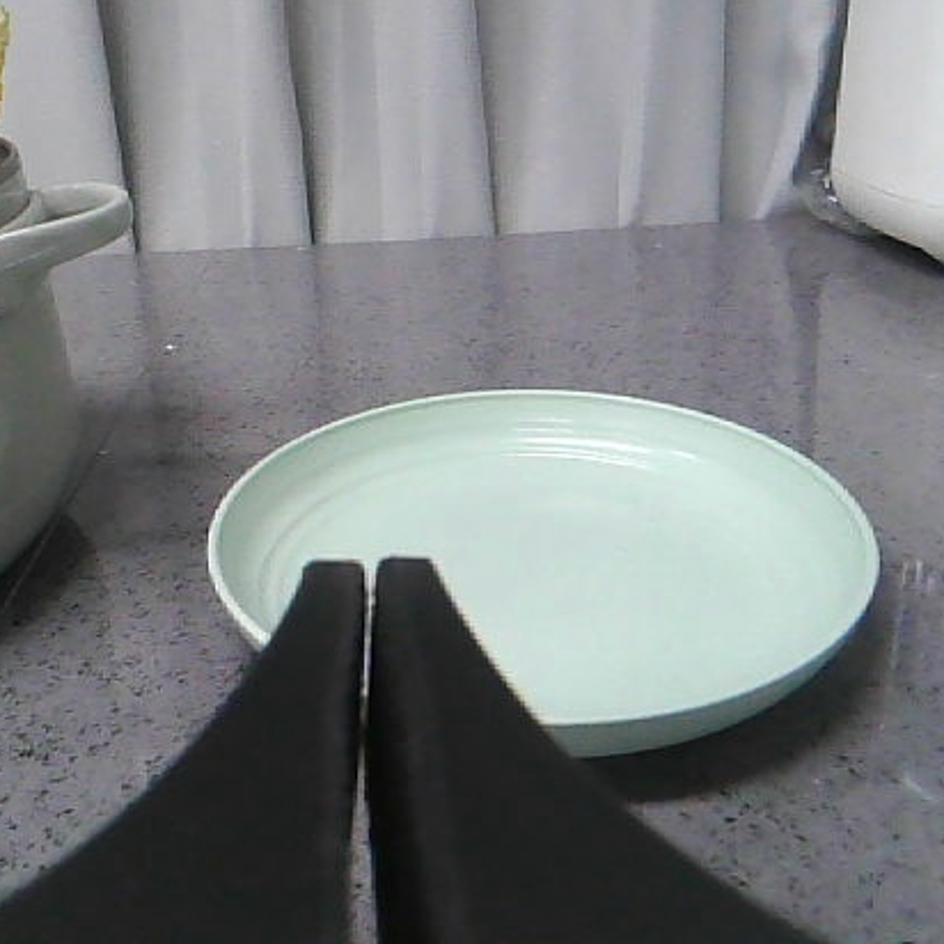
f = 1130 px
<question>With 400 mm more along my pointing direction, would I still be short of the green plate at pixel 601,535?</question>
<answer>No.</answer>
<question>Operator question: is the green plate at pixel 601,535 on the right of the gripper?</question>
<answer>Yes.</answer>
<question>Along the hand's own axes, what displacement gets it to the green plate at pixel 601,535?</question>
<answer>Right by 79 mm; down by 118 mm; forward by 227 mm.</answer>
